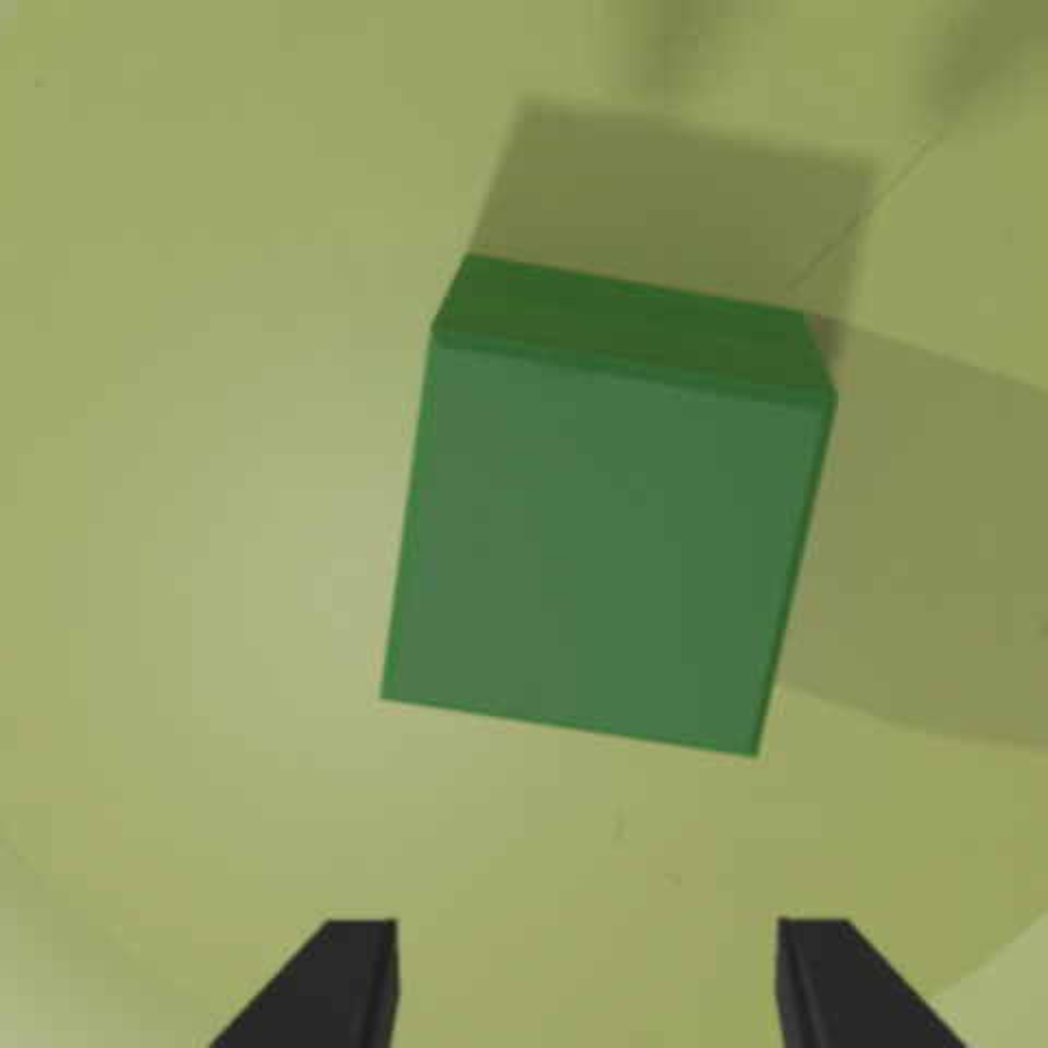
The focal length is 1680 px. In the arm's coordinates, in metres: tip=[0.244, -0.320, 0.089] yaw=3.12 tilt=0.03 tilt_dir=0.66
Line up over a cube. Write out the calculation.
Cube: at (605, 505)
Spot straight below the gripper: (601, 599)
Gap right in the image ~ 0.001 m
Gap up in the image ~ 0.009 m
Image right, in the arm's axes = (cos(yaw), sin(yaw)) = (cos(3.12), sin(3.12)) = (-1.000, 0.022)
Image up, in the arm's axes = (-sin(yaw), cos(yaw)) = (-0.022, -1.000)
Move = gap right * image right + gap up * image up = 0.001 * (-1.000, 0.022) + 0.009 * (-0.022, -1.000) = (-0.001, -0.009) m
Goal = tip + move = (0.244, -0.320) + (-0.001, -0.009) = (0.243, -0.329) m
Distance to move = sqrt((-0.001)**2 + (-0.009)**2) = 0.009 m
Lined up before moving (within 0.02 m)? 0.009 < 0.02, so yes
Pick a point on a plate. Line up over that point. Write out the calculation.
Plate: at (1027, 601)
Spot straight below the gripper: (601, 599)
Gap right in the image ~ 0.048 m
Gap up in the image ~ -0.015 m
Image right, in the arm's axes = (cos(yaw), sin(yaw)) = (cos(3.12), sin(3.12)) = (-1.000, 0.022)
Image up, in the arm's axes = (-sin(yaw), cos(yaw)) = (-0.022, -1.000)
Move = gap right * image right + gap up * image up = 0.048 * (-1.000, 0.022) + (-0.015) * (-0.022, -1.000) = (-0.048, 0.016) m
Goal = tip + move = (0.244, -0.320) + (-0.048, 0.016) = (0.196, -0.304) m
Distance to move = sqrt((-0.048)**2 + 0.016**2) = 0.051 m
Lined up before moving (within 0.02 m)? 0.051 >= 0.02, so no
